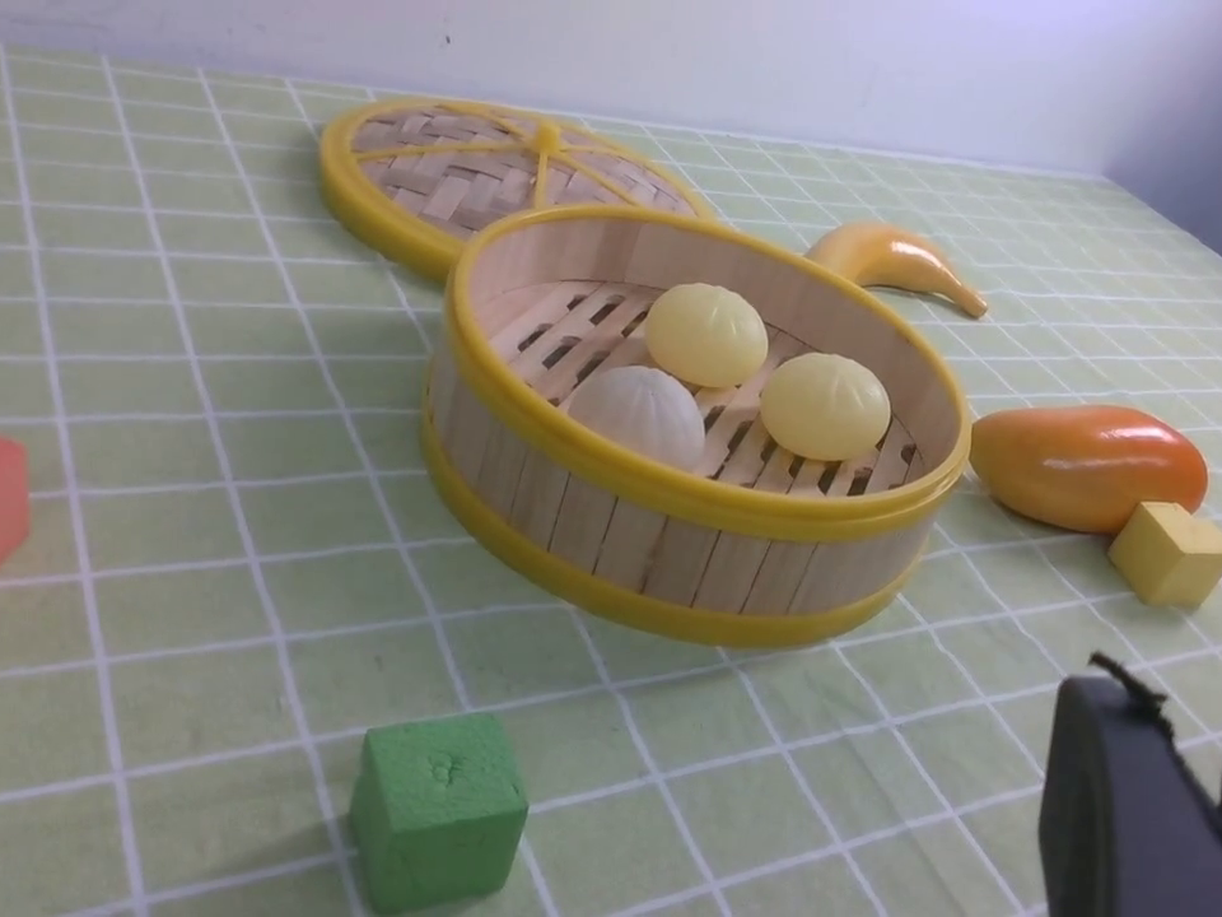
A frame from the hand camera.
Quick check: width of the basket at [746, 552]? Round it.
~19 centimetres
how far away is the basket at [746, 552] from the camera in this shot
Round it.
~38 centimetres
